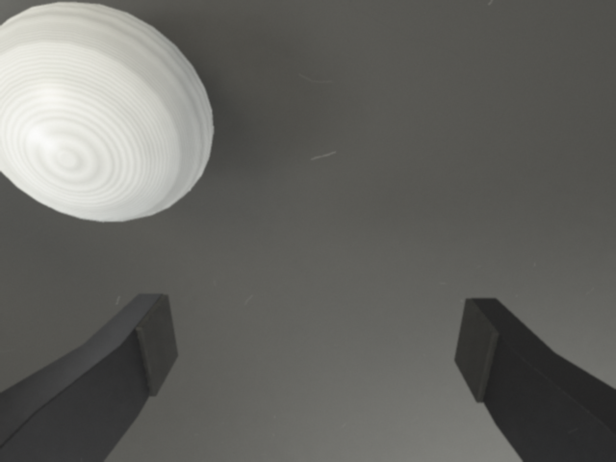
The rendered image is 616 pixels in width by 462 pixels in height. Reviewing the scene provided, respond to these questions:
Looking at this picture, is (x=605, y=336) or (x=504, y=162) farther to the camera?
(x=605, y=336)

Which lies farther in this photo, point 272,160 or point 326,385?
point 326,385

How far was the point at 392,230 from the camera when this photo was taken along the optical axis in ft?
0.66

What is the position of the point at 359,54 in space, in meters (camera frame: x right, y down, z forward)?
(0.022, -0.076, 0.146)

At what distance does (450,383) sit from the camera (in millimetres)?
312

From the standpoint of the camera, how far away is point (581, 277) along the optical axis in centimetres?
25.6

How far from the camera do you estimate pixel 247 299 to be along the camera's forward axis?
8.43 inches

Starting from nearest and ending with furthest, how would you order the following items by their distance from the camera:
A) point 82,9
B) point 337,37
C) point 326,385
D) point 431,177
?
point 82,9 < point 337,37 < point 431,177 < point 326,385

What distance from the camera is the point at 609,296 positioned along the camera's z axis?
0.28 m

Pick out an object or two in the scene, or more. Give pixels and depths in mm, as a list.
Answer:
- ball [99,113]: 85 mm

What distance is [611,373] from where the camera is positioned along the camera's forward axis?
13.95 inches

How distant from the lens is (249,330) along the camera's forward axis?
0.23 m

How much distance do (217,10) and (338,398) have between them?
291mm

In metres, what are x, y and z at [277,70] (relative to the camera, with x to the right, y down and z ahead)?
(-0.013, -0.068, 0.144)

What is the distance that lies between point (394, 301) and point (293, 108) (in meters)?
0.15

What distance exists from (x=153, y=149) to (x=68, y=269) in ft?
0.42

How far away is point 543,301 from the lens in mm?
265

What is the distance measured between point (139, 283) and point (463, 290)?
0.699ft
